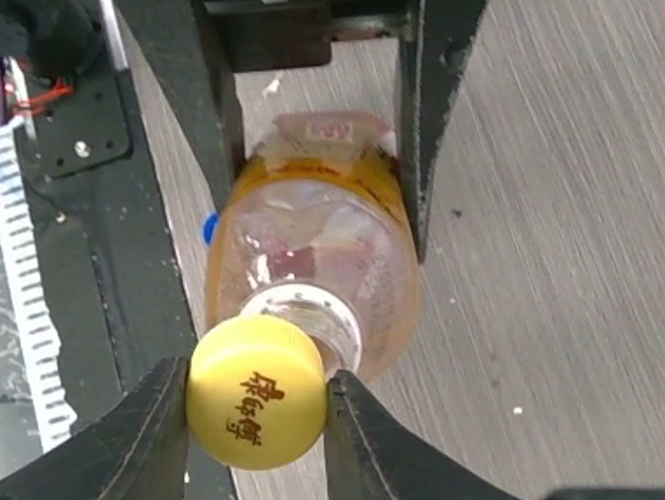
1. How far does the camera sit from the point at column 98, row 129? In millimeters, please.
493 millimeters from the camera.
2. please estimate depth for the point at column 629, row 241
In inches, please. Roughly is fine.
Approximately 18 inches.
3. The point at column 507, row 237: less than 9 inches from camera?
No
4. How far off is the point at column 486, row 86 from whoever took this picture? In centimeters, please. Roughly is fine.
48 centimeters or so.
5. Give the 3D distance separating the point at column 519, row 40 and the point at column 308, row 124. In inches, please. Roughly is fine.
roughly 12 inches
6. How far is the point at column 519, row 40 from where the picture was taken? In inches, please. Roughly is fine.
19 inches or so.
